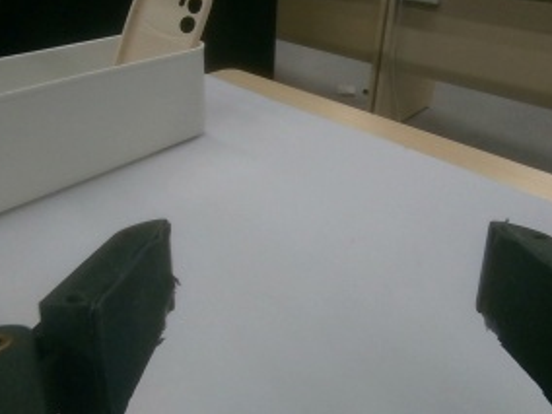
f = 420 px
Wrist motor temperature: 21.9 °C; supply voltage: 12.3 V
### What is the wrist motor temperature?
The wrist motor temperature is 21.9 °C.

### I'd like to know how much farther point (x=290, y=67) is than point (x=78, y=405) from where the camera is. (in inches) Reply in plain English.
In this image, point (x=290, y=67) is behind point (x=78, y=405) by roughly 103.3in.

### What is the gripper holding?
Nothing

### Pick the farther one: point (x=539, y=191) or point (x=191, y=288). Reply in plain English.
Between point (x=539, y=191) and point (x=191, y=288), the one lying at greater depth is point (x=539, y=191).

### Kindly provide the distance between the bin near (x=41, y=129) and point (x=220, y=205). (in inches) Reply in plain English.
The straight-line distance between the bin near (x=41, y=129) and point (x=220, y=205) is 5.9in.

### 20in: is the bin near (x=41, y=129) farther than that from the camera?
No.

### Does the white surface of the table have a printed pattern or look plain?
The white surface looks plain, with no printed pattern.

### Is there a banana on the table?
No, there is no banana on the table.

